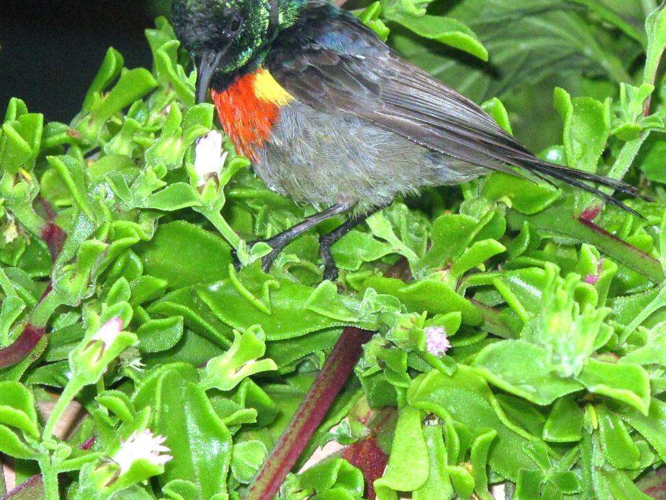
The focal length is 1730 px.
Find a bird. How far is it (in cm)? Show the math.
Location: (333, 101)
Edge pixels: (174, 8), (637, 212)
Size in pixels = sqrt((637 - 174)^2 + (212 - 8)^2) = 506 px
Actual size ≈ 9.7 cm
Depth = focal length * actual size / size in pixels = 1730 * 9.7 / 506 = 33.2 cm
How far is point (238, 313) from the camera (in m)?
0.273
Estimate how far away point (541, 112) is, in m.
0.454
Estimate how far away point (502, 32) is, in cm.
37.5
